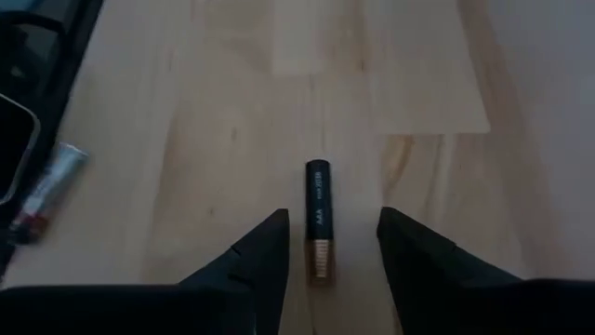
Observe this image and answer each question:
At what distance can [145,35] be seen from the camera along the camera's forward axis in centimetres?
16.0

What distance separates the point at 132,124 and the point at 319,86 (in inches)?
3.46

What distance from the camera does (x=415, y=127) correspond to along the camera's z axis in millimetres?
125

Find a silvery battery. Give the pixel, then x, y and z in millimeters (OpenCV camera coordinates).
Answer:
(51,190), at (-106, 9, 128)

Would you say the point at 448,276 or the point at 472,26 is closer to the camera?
the point at 448,276

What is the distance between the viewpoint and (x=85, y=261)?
116 millimetres

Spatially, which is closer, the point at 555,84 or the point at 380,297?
the point at 380,297

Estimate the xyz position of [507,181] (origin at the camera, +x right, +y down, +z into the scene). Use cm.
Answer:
(7.8, 0.5, 11.3)

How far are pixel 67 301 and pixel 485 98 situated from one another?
5.80 inches

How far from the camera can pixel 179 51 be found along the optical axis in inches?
6.03

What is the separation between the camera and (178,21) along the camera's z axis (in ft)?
0.53

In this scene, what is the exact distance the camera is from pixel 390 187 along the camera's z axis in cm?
11.6

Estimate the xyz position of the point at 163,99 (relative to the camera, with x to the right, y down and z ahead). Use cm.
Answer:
(-6.5, -3.3, 14.3)

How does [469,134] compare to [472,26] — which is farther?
[472,26]

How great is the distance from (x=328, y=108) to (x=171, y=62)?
3.29 inches

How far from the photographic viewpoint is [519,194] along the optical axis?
4.36 inches

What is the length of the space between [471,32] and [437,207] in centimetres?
8.9

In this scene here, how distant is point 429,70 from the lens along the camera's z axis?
135mm
